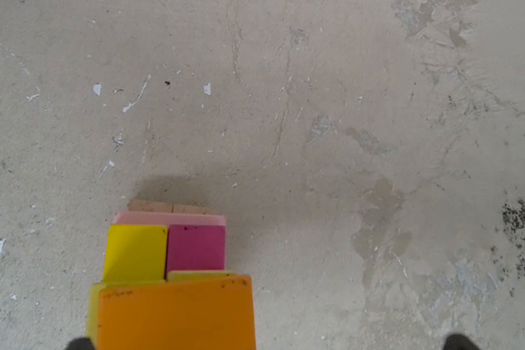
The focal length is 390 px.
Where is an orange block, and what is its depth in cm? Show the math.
Position in the image: (167, 326)
Opposite edges: (97, 335), (253, 321)
Span in the image = √((253 - 97)² + (335 - 321)²) = 157 px
Real span ≈ 5.8 cm
Distance from the camera = focal length · real span / span in the image = 390 · 5.8 / 157 = 14.4 cm
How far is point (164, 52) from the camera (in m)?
0.27
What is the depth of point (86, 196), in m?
0.23
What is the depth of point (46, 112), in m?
0.24
